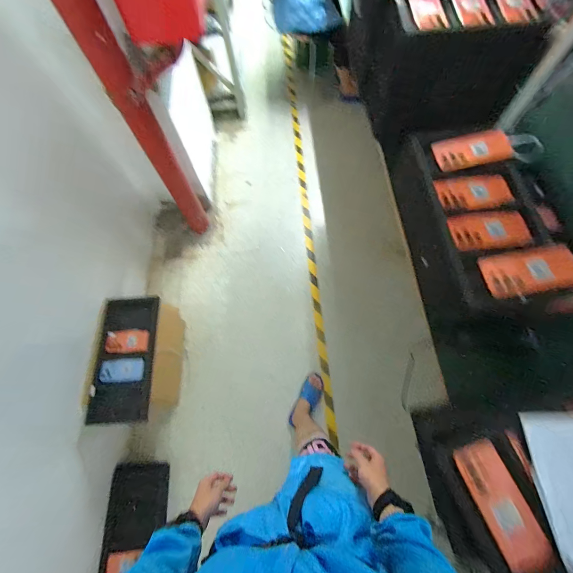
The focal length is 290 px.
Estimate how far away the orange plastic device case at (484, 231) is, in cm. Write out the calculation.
Edges: (450, 234), (527, 227)
True size ≈ 18.2 cm
Size in the image = √((527 − 450)² + (234 − 227)²) = 77 px
Distance = focal length × true size ÷ size in the image = 290 × 18.2 ÷ 77 = 68.5 cm
